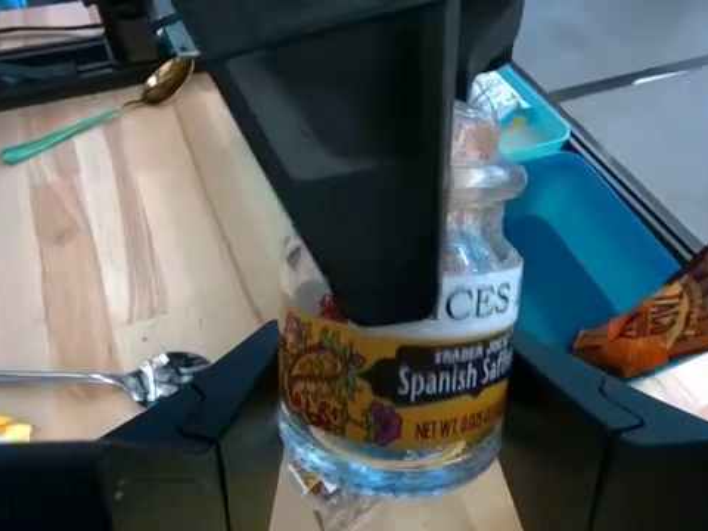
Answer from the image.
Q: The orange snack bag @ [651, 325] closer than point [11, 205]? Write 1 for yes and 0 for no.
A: 1
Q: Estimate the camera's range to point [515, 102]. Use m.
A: 0.452 m
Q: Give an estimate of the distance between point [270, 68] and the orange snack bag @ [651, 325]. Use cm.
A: 33.1 cm
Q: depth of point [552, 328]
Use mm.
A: 381 mm
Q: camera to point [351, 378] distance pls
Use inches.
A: 2.9 in
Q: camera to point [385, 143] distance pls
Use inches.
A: 2.1 in
